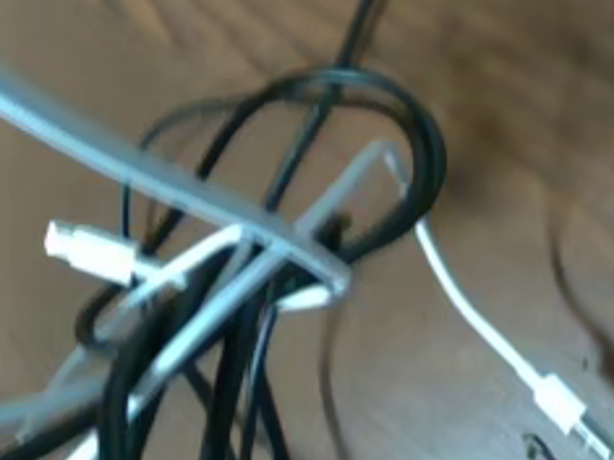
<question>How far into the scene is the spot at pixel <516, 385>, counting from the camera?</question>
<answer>266 mm or so.</answer>
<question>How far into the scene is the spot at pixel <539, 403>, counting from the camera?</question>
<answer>260 mm or so.</answer>
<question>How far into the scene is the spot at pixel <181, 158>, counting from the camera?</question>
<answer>368 mm or so.</answer>
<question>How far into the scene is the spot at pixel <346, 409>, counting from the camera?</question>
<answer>303 mm or so.</answer>
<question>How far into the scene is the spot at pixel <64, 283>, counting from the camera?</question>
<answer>410 mm or so.</answer>
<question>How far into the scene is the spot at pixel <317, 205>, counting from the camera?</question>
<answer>318 mm or so.</answer>
